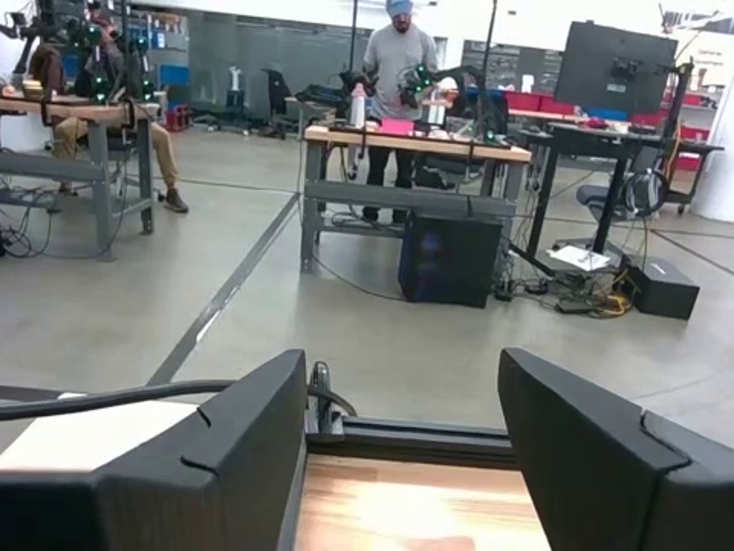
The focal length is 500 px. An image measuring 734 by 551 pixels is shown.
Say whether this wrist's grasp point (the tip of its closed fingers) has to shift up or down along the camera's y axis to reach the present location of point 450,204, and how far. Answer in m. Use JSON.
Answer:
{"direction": "up", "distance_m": 0.388}

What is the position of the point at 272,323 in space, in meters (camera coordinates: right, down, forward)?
(-0.434, 0.222, 2.280)

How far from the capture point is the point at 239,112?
504.1 centimetres

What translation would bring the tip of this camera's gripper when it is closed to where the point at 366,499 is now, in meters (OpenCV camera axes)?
(-0.010, 0.116, 0.189)

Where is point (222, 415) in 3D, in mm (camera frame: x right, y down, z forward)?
(-21, 20, 72)

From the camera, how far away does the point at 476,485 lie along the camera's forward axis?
32.0 cm

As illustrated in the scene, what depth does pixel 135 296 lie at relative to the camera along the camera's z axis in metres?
2.379

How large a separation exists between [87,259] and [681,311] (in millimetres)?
3376

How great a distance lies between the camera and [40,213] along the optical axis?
3232 mm

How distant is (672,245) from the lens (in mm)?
4252

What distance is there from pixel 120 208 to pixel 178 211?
0.766m

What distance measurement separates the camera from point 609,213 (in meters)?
3.192

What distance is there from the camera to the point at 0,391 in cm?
161.7

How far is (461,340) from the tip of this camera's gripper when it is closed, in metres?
2.266

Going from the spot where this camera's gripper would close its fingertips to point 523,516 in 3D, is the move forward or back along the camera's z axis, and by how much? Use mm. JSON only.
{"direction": "forward", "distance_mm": 190}

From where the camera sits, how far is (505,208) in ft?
8.657

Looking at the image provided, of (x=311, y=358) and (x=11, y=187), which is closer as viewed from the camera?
(x=311, y=358)

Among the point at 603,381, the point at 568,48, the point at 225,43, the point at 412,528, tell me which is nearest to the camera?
the point at 412,528

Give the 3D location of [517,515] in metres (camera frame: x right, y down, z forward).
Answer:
(0.092, 0.146, 0.300)

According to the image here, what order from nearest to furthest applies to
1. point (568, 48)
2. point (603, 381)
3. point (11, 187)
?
point (603, 381) → point (568, 48) → point (11, 187)

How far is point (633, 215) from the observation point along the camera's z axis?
10.423 feet

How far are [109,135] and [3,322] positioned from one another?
1.438 m

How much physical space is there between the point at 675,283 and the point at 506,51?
230.7 cm

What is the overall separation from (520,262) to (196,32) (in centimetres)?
383.4

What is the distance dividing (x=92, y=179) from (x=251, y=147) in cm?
315.9

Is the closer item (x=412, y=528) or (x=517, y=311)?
(x=412, y=528)

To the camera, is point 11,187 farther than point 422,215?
Yes
